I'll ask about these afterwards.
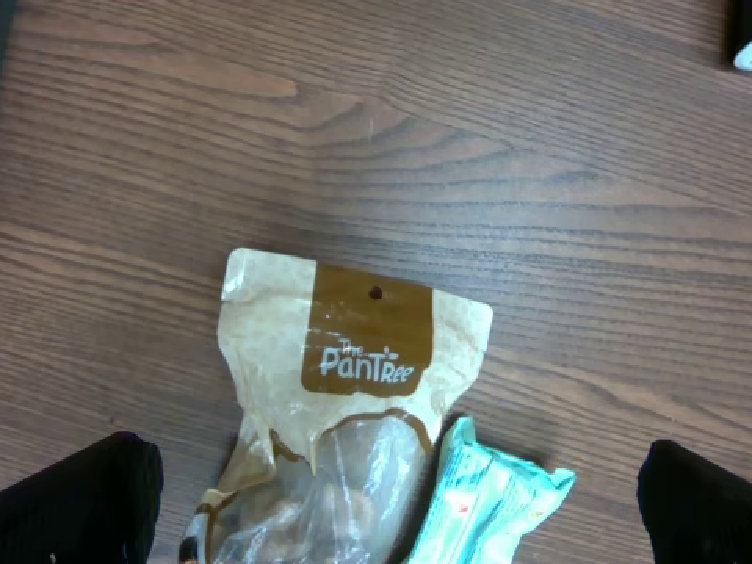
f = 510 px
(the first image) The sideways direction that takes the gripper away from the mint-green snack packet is left.
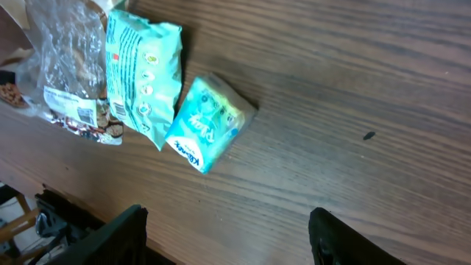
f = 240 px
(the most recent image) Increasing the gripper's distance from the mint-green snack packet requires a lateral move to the right.
